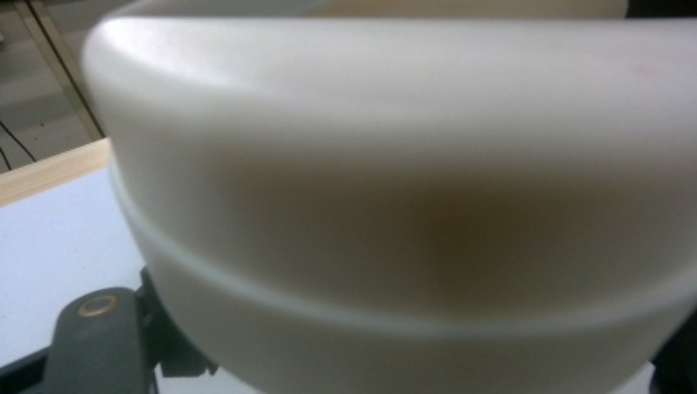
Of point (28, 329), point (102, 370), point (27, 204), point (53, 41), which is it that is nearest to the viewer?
point (102, 370)

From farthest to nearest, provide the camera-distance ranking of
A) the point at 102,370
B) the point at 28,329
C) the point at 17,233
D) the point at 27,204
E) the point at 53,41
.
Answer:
the point at 53,41 → the point at 27,204 → the point at 17,233 → the point at 28,329 → the point at 102,370

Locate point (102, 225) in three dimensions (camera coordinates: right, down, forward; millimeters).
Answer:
(-135, 16, 194)

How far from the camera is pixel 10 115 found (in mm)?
1009

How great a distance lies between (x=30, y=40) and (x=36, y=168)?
1025 mm

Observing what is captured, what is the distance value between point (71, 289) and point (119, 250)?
2.6cm

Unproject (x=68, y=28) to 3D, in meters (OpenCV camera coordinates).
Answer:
(-0.820, -0.494, 1.036)

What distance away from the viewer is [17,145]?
102.9 centimetres

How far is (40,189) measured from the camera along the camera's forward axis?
26.5cm

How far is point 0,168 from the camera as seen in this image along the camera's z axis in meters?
1.021

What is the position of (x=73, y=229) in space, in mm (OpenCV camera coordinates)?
(-151, 17, 193)

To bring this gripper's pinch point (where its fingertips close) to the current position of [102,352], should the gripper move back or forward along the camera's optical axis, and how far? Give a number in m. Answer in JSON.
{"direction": "back", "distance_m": 0.061}

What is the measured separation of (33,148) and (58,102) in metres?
0.158

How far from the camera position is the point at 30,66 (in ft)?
3.288

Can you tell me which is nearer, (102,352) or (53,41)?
(102,352)

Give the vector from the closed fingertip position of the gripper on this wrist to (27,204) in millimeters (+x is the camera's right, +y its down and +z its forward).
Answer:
(-203, -3, 100)

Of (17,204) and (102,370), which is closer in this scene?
(102,370)

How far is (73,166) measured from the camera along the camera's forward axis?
0.287m

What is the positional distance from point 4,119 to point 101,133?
24.3cm

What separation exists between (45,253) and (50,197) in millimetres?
55

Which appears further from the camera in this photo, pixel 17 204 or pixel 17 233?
pixel 17 204

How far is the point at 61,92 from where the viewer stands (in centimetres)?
108.1

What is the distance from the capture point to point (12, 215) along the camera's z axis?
0.205 m

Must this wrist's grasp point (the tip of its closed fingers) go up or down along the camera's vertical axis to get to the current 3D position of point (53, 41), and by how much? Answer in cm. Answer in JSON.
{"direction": "up", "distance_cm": 45.6}

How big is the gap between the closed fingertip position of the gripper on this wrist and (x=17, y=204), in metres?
0.232

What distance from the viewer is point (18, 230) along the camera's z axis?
19.5cm

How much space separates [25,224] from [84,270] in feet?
0.214
